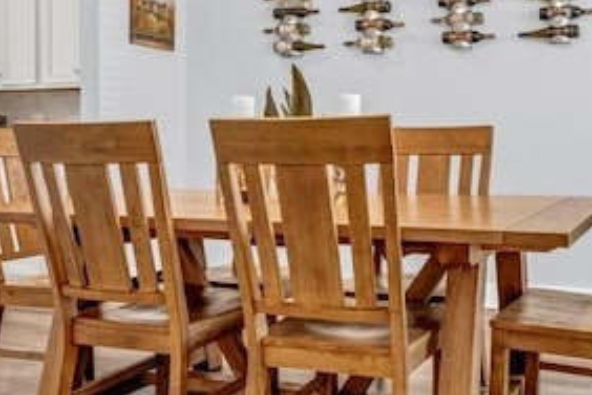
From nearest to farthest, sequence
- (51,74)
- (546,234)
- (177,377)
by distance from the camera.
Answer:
(546,234)
(177,377)
(51,74)

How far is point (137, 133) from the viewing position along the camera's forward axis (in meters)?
2.02

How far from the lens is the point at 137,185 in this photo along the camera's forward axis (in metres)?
2.12

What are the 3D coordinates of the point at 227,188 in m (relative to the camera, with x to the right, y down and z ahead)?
(-0.15, -0.02, 1.88)

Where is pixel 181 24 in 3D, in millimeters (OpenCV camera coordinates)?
(-709, -1110, 5083)

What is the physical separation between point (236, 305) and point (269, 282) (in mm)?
451

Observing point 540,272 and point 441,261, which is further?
point 540,272

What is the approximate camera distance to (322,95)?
4.63 meters

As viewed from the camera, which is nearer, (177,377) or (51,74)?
(177,377)

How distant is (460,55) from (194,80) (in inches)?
70.4

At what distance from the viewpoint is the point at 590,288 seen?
12.9 ft

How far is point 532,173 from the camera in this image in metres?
4.03

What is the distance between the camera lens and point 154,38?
15.9ft

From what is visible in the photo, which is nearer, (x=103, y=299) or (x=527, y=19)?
(x=103, y=299)

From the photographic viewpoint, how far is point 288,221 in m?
1.83

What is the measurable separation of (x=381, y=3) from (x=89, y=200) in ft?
8.74

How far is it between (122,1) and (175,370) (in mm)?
3020

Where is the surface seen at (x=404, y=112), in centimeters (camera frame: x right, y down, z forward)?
(62, -49, 441)

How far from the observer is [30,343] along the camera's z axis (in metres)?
3.78

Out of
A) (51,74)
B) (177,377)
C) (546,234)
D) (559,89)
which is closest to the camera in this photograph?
(546,234)

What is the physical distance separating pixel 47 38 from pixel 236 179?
12.3ft

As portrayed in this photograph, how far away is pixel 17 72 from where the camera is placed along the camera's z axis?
550cm

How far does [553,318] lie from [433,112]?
246 cm
